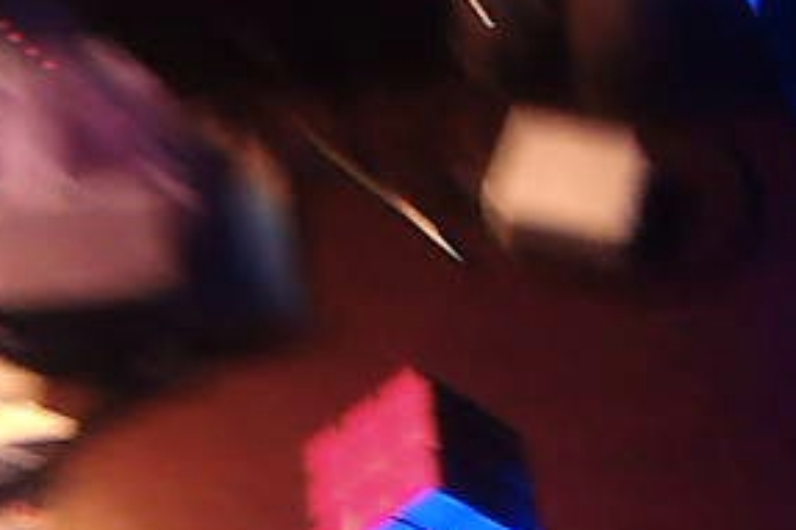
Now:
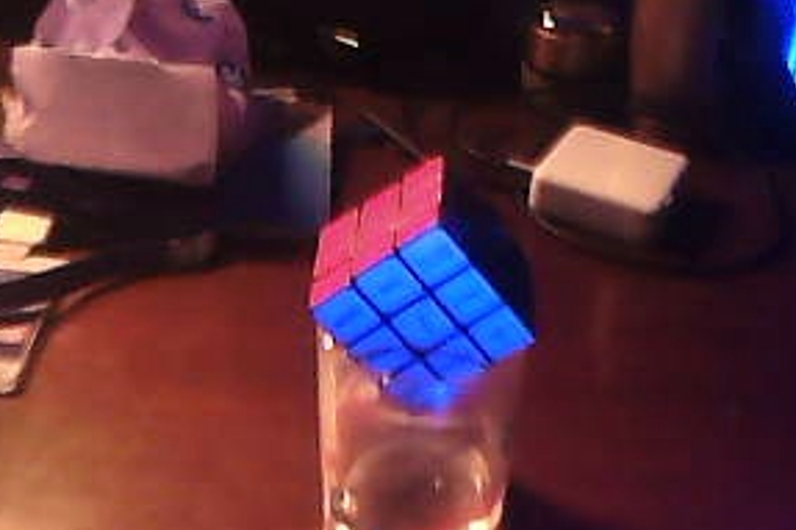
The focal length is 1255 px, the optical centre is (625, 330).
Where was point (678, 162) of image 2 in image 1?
[633, 160]
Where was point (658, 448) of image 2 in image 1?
[664, 522]
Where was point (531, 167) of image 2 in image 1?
[480, 176]
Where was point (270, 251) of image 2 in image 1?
[250, 351]
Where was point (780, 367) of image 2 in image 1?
[767, 392]
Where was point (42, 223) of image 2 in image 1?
[14, 370]
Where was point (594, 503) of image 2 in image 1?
out of view
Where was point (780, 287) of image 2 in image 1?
[755, 283]
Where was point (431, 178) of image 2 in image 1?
[413, 412]
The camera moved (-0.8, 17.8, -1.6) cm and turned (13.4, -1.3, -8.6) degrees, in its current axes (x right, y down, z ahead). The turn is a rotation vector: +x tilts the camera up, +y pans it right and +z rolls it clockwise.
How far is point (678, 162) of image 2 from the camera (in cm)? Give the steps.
Same point in image 1: (633, 160)
Lens distortion: small
Without the rotation = (633, 160) rotated by (-13.4, 1.3, 8.6) degrees = (665, 459)
Parallax in y = 459 - 162 = 297 px
Pixels from centre = 459 - 330 = 129 px
Depth = (focal length · move down - pixels from centre · move ahead) / parallax = (1255 · 17.8 - 129 · (-1.6)) / 297 = (22339 - (-206.4)) / 297 = 22545.4 / 297 = 75.9 cm
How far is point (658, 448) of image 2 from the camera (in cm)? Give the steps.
Same point in image 1: (664, 522)
Lens distortion: small
Without the rotation = (664, 522) rotated by (-13.4, 1.3, 8.6) degrees = (642, 845)
Parallax in y = 845 - 448 = 397 px
Pixels from centre = 845 - 330 = 515 px
Depth = (focal length · move down - pixels from centre · move ahead) / parallax = (1255 · 17.8 - 515 · (-1.6)) / 397 = (22339 - (-824)) / 397 = 23163 / 397 = 58.3 cm
